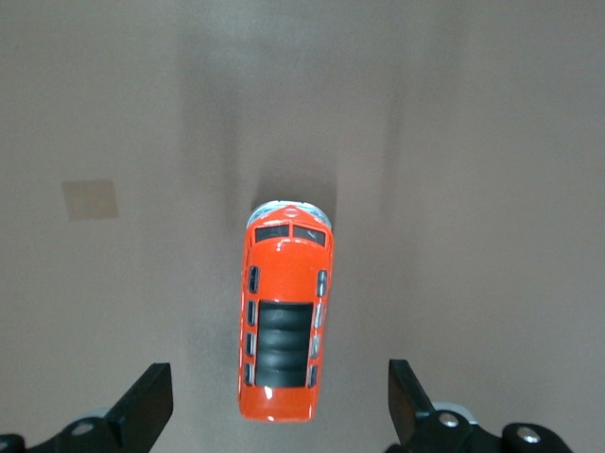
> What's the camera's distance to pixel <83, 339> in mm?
About 236 millimetres from the camera.
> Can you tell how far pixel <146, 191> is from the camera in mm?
Looks like 216 millimetres.
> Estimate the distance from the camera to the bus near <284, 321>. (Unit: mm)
Roughly 185 millimetres.
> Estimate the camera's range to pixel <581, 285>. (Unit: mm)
The depth is 252 millimetres.
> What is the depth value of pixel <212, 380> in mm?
The camera is 250 millimetres from pixel <212, 380>.
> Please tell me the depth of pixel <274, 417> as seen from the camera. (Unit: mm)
About 199 millimetres from the camera.
